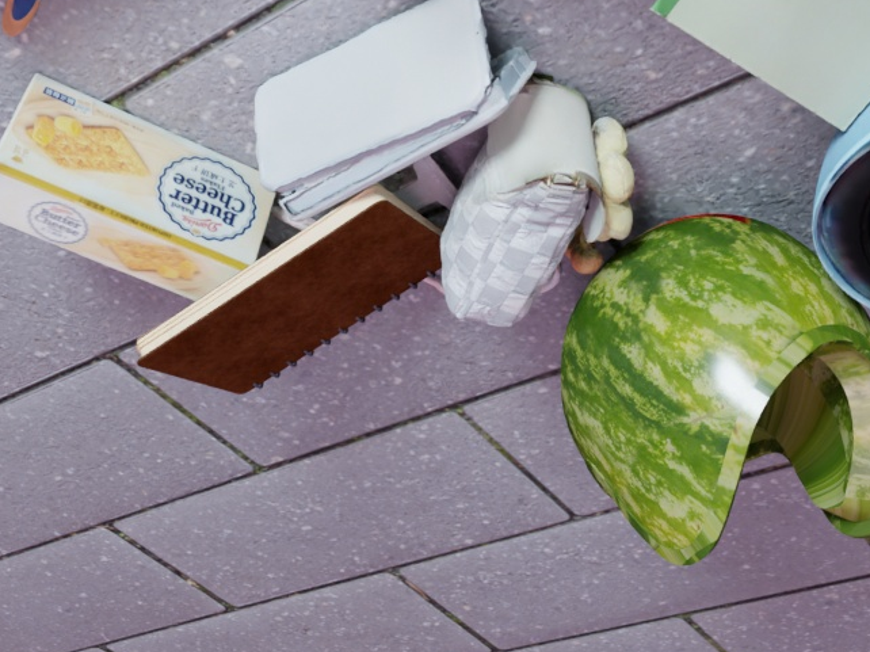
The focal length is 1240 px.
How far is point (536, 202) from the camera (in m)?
0.85
